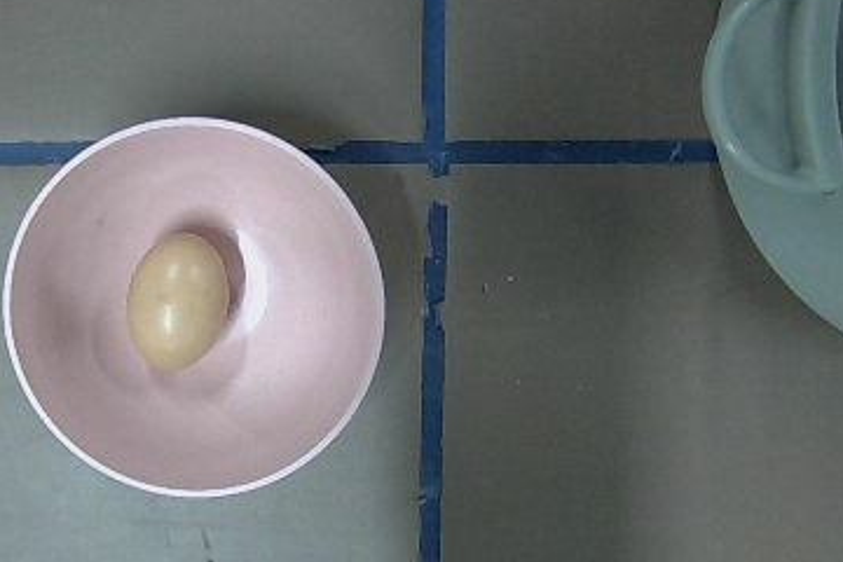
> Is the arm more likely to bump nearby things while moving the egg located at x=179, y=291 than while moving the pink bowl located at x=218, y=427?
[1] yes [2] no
2
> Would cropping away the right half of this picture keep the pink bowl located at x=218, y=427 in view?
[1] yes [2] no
1
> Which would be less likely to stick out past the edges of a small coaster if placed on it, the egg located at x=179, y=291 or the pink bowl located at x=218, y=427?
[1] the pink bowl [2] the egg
2
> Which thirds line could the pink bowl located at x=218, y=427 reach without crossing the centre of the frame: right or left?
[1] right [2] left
2
